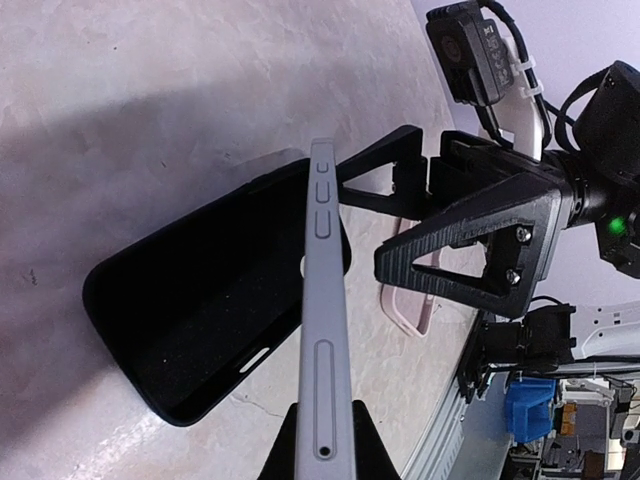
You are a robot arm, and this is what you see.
Operator: How far off is the spot at pixel 337,126 from whoever took this picture in centimetres?
Robot: 25.2 cm
Operator: How far off is the spot at pixel 78,352 from whoever took this picture in centimetres?
Robot: 10.6 cm
Operator: How far off is the spot at pixel 619,209 from whoever took this picture in centimetres?
Robot: 18.3 cm
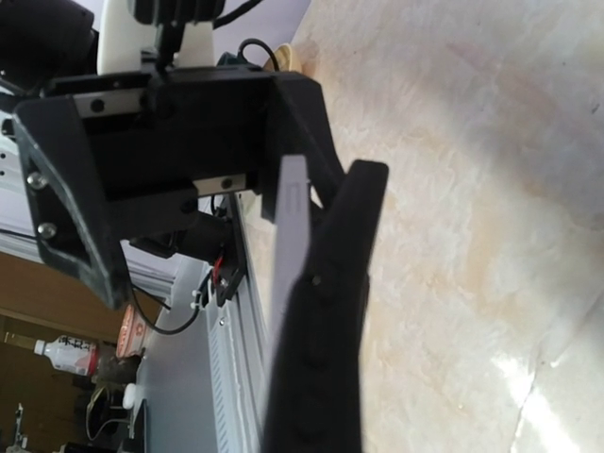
Operator: How far off is the spot at pixel 200,58 from whoever took this picture in centimetres?
Robot: 21.6 cm
Operator: How far off is the spot at pixel 405,317 from whoever took this picture in centimetres?
Robot: 27.5 cm
Operator: How far off is the spot at pixel 459,154 from whoever took this picture in centimetres?
Robot: 27.4 cm
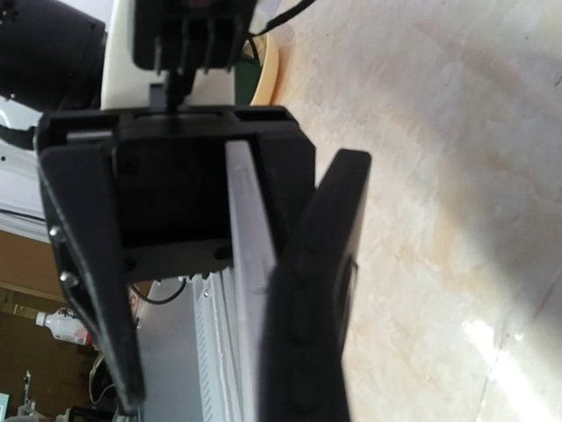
Operator: How far off is the spot at pixel 467,231 from whoever took this picture in centimetres?
Robot: 20.9 cm
Operator: How far off is the spot at pixel 149,292 from whoever took this picture in centimetres?
Robot: 93.6 cm
Operator: How far off is the spot at pixel 75,192 from whoever took this picture in centimetres?
Robot: 12.2 cm
